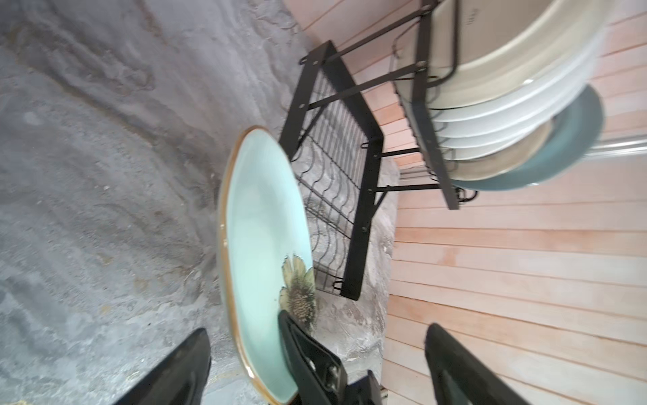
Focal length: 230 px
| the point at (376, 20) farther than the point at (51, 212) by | 26 cm |
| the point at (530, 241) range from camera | 66 cm |
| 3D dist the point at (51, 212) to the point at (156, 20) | 23 cm |
